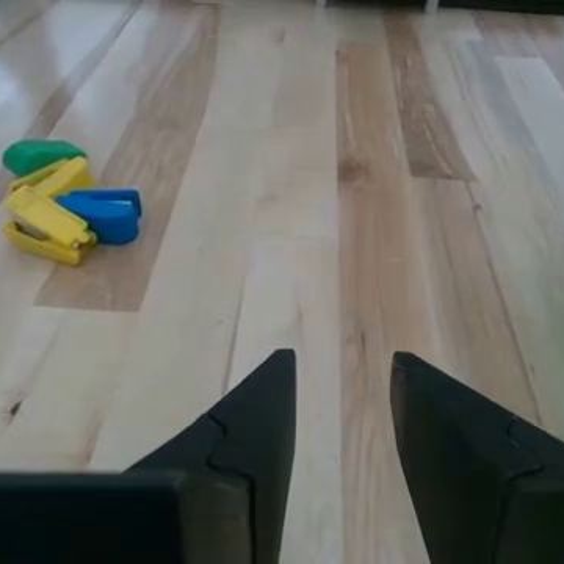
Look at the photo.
To move the yellow stapler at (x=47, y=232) farther from the frame's centre, would a right or left pan of the camera help? Answer: right
To push the yellow stapler off the farther of the photo's left and right edges, which side of it do I poke, right or left? Answer: left
Turning the photo 90 degrees so its left edge becomes the bottom, would the blue block at (x=110, y=209) be above or below the gripper? Answer: below
